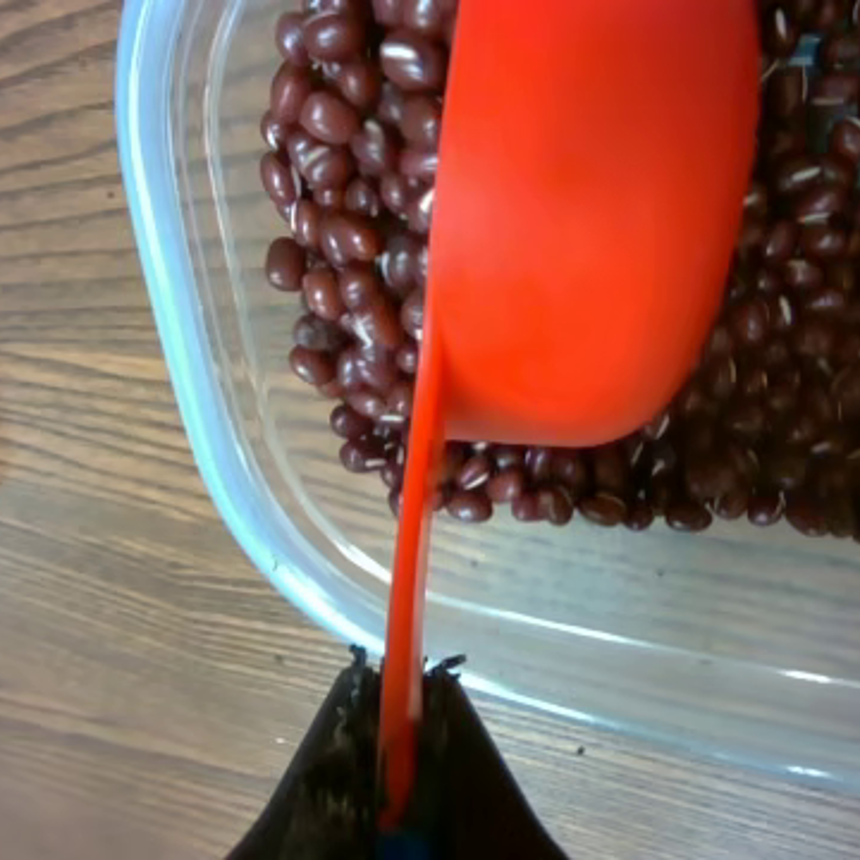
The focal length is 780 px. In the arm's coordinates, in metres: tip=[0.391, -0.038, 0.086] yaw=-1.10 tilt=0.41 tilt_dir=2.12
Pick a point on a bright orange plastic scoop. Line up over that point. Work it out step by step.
Bright orange plastic scoop: at (600, 103)
Where the gripper would land: (526, 518)
Gap right in the image ≈ 0.009 m
Gap up in the image ≈ 0.067 m
Image right, in the arm's axes = (cos(yaw), sin(yaw)) = (cos(-1.10), sin(-1.10)) = (0.454, -0.891)
Image up, in the arm's axes = (-sin(yaw), cos(yaw)) = (0.891, 0.454)
Move = gap right × image right + gap up × image up = 0.009 × (0.454, -0.891) + 0.067 × (0.891, 0.454) = (0.064, 0.022) m
Goal = tip + move = (0.391, -0.038) + (0.064, 0.022) = (0.455, -0.016) m
Length of the move = √(0.064² + 0.022²) = 0.068 m
Lined up before moving (within 0.02 m)? 0.068 ≥ 0.02, so no
